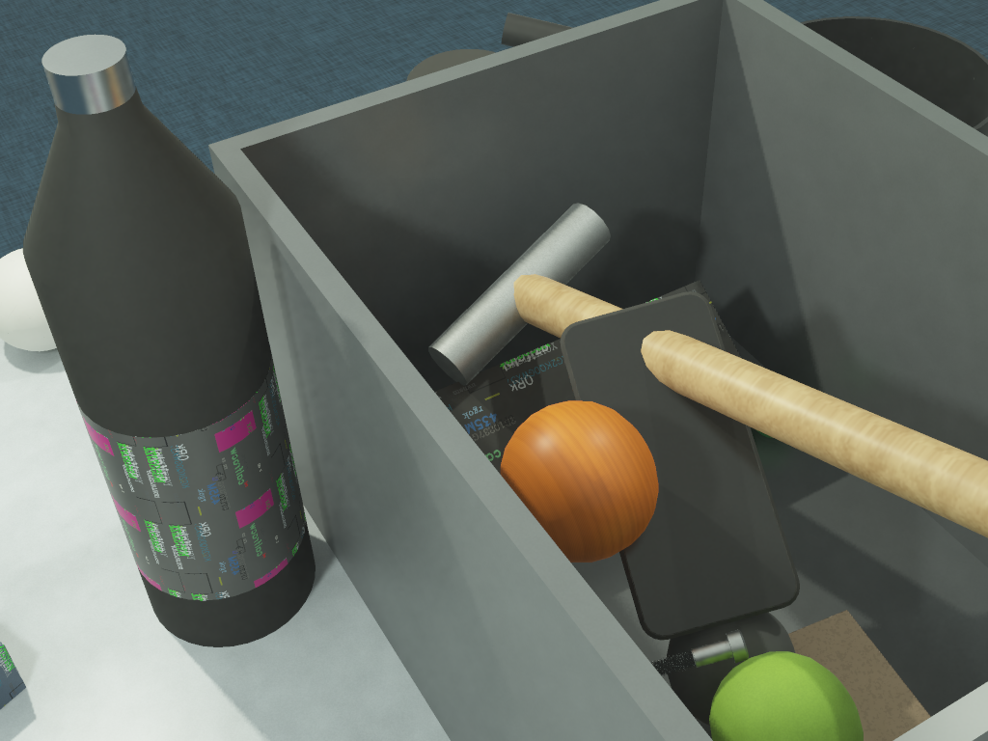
What is the depth value of the phone near (x=702, y=476)?
Answer: 54.3 centimetres
How far is the bottle near (x=167, y=355) from where the picture was taken?
Answer: 49.9 centimetres
Point (x=549, y=292): less than 80 centimetres from camera? Answer yes or no.
Answer: Yes
